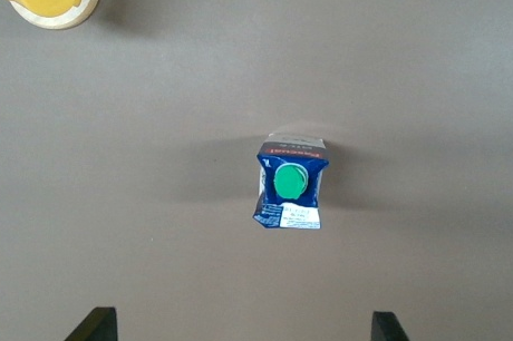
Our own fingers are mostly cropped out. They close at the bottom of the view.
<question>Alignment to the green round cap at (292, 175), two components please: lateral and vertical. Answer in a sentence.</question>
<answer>In the plane normal to the approach direction, the tool must move to align with the green round cap at (292, 175) by 29 millimeters right and 37 millimeters up.</answer>
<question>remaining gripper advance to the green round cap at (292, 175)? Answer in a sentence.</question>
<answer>Ignoring sideways offset, the green round cap at (292, 175) is ahead of the fingertips along the approach axis by 247 millimeters.</answer>
